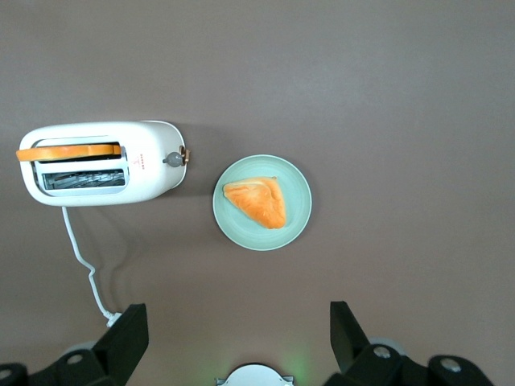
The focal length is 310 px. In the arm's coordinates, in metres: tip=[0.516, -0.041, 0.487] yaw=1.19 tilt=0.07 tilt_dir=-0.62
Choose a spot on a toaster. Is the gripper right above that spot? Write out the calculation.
Toaster: pixel (100, 163)
Spot straight below the gripper: (261, 172)
Offset right in the image ~ -0.245 m
Offset up in the image ~ 0.039 m
Image right, in the arm's axes = (cos(yaw), sin(yaw)) = (cos(1.19), sin(1.19)) = (0.372, 0.928)
Image up, in the arm's axes = (-sin(yaw), cos(yaw)) = (-0.928, 0.372)
Move = offset right * image right + offset up * image up = -0.245 * (0.372, 0.928) + 0.039 * (-0.928, 0.372) = (-0.127, -0.213) m
Target = tip + move = (0.516, -0.041) + (-0.127, -0.213) = (0.389, -0.254) m
Length of the move = sqrt((-0.127)**2 + (-0.213)**2) = 0.248 m
Lined up (within 0.02 m)? 0.248 >= 0.02, so no
